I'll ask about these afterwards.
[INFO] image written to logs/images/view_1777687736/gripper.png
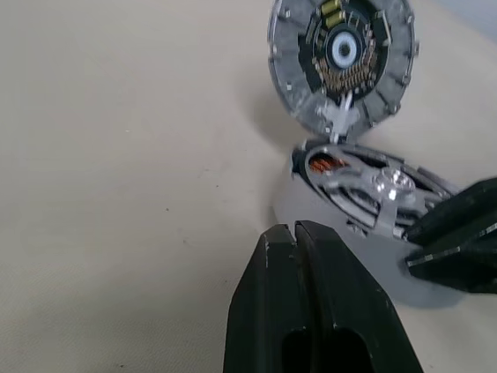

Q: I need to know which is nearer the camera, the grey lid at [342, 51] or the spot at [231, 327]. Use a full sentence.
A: When the grey lid at [342, 51] and the spot at [231, 327] are compared by distance to the camera, the closer is the spot at [231, 327].
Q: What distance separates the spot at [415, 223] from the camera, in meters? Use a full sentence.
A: The camera is separated from the spot at [415, 223] by 0.143m.
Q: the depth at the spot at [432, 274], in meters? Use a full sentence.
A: The distance from the camera to the spot at [432, 274] is 0.133m.
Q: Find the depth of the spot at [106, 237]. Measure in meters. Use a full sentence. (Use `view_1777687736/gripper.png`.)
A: Seen from the camera, the spot at [106, 237] lies at a depth of 0.145m.
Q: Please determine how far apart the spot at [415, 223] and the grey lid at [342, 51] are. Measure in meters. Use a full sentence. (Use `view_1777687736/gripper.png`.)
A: Taking depth into account, the spot at [415, 223] and the grey lid at [342, 51] are 0.095m apart.
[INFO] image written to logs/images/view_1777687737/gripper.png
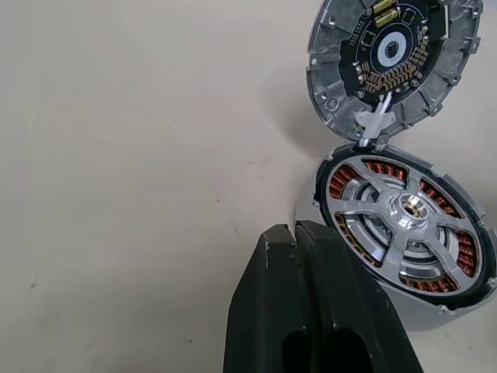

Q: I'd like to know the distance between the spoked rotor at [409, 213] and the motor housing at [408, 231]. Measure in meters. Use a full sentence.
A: The 3D distance between the spoked rotor at [409, 213] and the motor housing at [408, 231] comes to 0.015m.
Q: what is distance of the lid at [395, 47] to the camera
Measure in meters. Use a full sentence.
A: The lid at [395, 47] is at a depth of 0.172m.
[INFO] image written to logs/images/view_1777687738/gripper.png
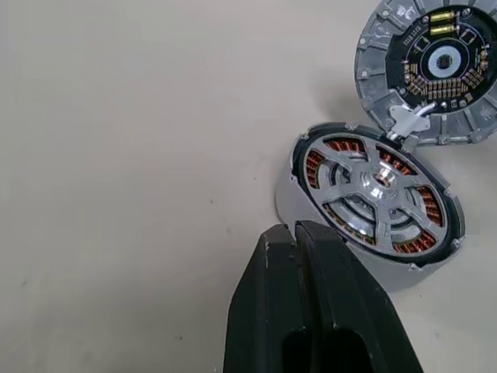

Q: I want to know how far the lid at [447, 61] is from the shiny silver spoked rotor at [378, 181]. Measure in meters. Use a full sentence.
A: As the crow flies, the lid at [447, 61] to the shiny silver spoked rotor at [378, 181] is 0.074m.
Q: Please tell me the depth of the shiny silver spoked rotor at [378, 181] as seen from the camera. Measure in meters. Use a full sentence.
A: Measured from the camera, the shiny silver spoked rotor at [378, 181] is 0.174m away.
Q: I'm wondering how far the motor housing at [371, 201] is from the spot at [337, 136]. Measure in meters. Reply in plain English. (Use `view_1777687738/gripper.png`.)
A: Straight-line distance, the spot at [337, 136] to the motor housing at [371, 201]: 0.042m.
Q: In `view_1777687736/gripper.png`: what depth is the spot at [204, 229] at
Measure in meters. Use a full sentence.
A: Seen from the camera, the spot at [204, 229] lies at a depth of 0.164m.
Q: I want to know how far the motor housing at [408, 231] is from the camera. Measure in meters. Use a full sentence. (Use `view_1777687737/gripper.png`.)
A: The distance from the camera to the motor housing at [408, 231] is 0.147m.
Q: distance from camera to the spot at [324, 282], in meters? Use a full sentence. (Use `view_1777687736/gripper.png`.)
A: The camera's distance to the spot at [324, 282] comes out to 0.066m.
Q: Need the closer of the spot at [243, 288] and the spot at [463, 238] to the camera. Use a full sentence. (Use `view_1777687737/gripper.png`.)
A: The nearer to the camera, of the spot at [243, 288] and the spot at [463, 238], is the spot at [243, 288].
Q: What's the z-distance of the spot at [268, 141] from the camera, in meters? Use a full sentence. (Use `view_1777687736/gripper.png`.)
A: From the lens, the spot at [268, 141] is about 0.218m away.
